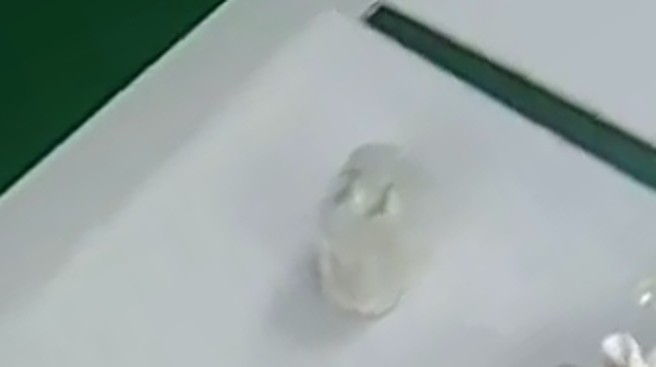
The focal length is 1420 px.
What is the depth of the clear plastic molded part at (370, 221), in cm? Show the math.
Opposite edges: (368, 144), (368, 320)
Actual span: about 6.1 cm
Span in the image = 320 - 144 = 176 px
Distance from the camera = focal length * actual span / span in the image = 1420 * 6.1 / 176 = 49.2 cm
